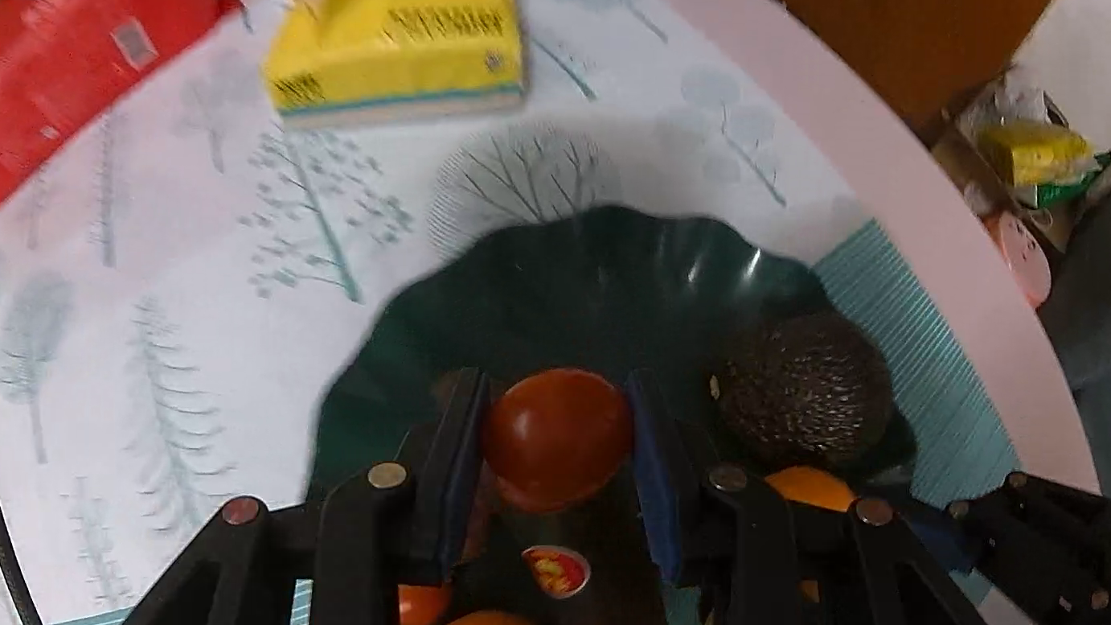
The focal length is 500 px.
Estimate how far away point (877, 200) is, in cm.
25.3
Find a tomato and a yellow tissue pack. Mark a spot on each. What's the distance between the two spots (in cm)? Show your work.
Tomato: at (559, 435), depth ≈ 9.4 cm
Yellow tissue pack: at (402, 21), depth ≈ 20.9 cm
Offset in the image plane ≈ 16.5 cm
Depth offset = 20.9 - 9.4 = 11.5 cm
Total distance = √(offset in the image plane² + depth offset²) = √(16.5² + 11.5²) = 20.1 cm
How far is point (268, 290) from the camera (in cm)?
20.1
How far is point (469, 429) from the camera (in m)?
0.088
